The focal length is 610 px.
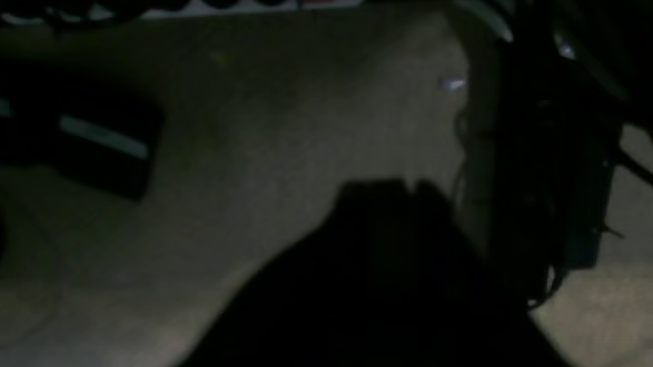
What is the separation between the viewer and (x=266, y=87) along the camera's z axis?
666 mm

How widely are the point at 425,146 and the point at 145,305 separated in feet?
1.408

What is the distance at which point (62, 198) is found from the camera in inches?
29.76

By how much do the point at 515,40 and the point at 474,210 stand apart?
0.211 metres

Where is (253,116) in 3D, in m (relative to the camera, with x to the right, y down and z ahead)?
(-0.078, -0.071, 0.682)

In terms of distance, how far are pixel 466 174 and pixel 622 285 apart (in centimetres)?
28.7

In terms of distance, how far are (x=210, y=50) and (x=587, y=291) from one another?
0.558 meters

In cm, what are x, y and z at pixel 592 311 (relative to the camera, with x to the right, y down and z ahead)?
(36.6, 17.6, 78.9)

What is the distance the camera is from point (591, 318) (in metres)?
0.793

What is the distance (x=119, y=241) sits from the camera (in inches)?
30.49

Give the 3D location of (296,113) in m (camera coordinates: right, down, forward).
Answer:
(-0.030, -0.073, 0.677)

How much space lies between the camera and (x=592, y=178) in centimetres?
61.8

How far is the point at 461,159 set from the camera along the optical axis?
2.234 ft

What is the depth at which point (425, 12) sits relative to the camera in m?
0.617

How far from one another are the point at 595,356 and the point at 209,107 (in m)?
0.623

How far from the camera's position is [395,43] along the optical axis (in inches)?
24.89

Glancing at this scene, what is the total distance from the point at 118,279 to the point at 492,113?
51.3 centimetres

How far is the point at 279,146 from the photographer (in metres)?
0.695
